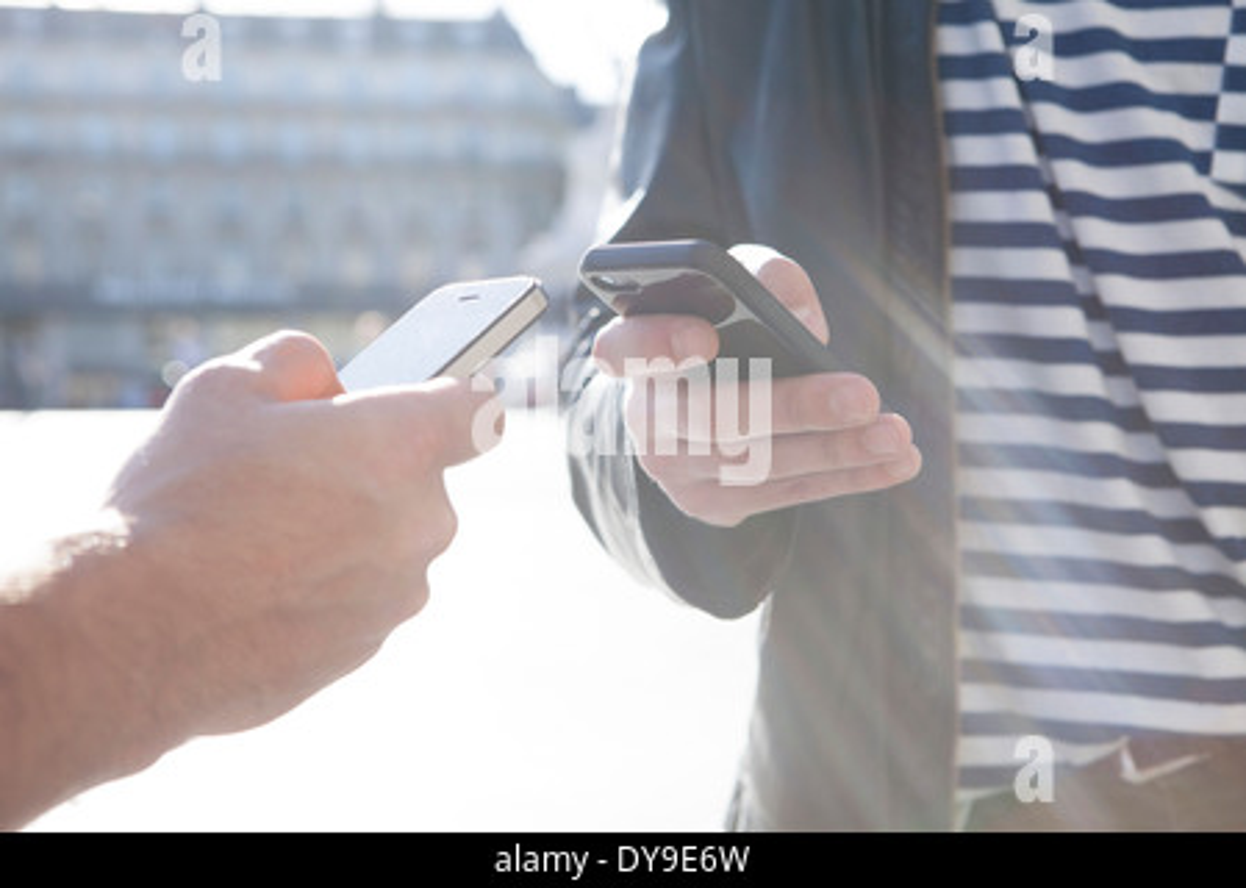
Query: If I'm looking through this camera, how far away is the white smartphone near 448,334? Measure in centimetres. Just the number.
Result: 77.8
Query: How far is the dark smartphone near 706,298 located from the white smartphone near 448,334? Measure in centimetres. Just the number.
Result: 9.2
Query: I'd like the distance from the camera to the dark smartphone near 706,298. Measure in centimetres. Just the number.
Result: 74.8
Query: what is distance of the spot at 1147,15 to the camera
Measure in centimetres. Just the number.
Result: 85.4
